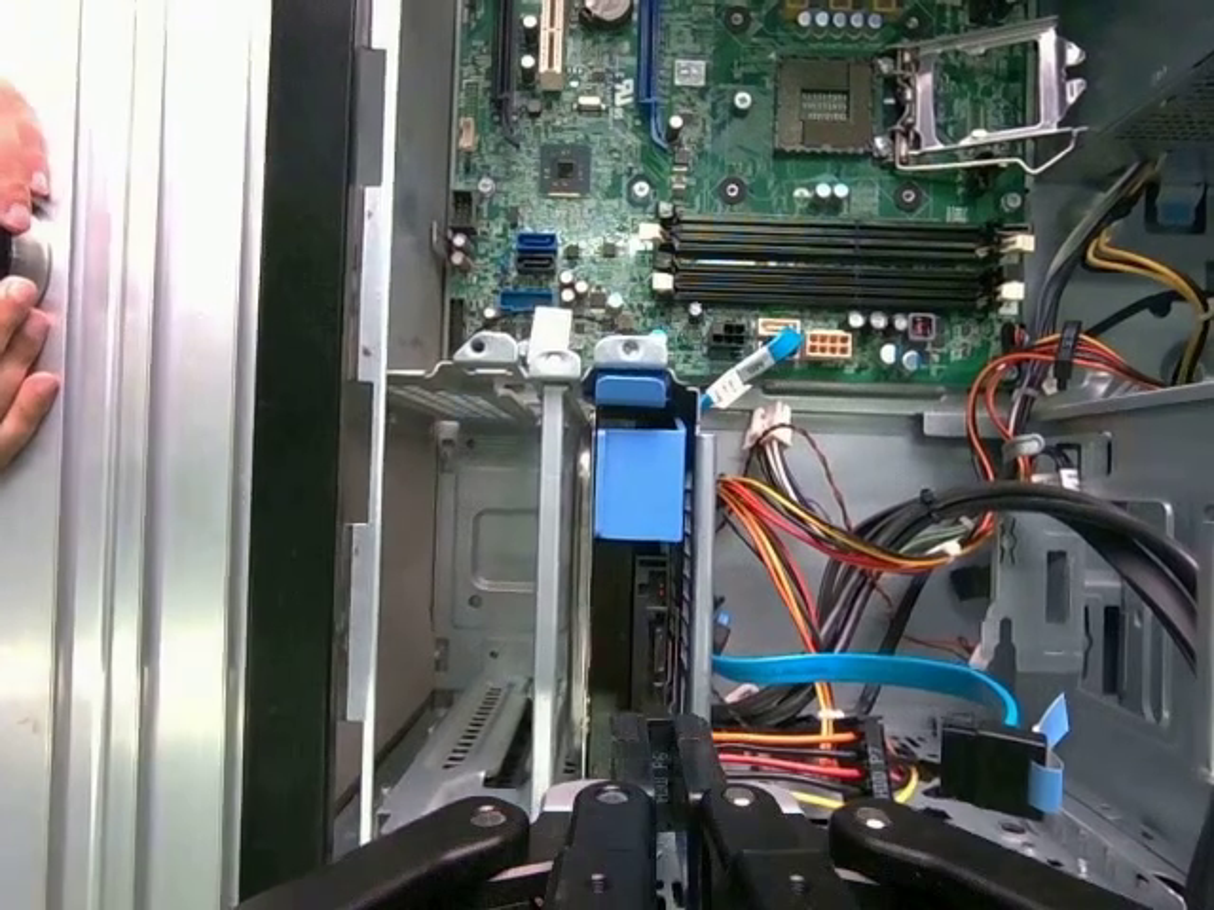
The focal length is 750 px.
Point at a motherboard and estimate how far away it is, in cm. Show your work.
Location: (672, 165)
Endpoints: (453, 184), (1025, 194)
Apparent span = √((1025 − 453)² + (194 − 184)²) = 572 px
True span ≈ 24.5 cm
Depth = focal length × true span / apparent span = 750 × 24.5 / 572 = 32.1 cm
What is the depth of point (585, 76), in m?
0.32
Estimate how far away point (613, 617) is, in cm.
18.2
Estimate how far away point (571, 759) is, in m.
0.18
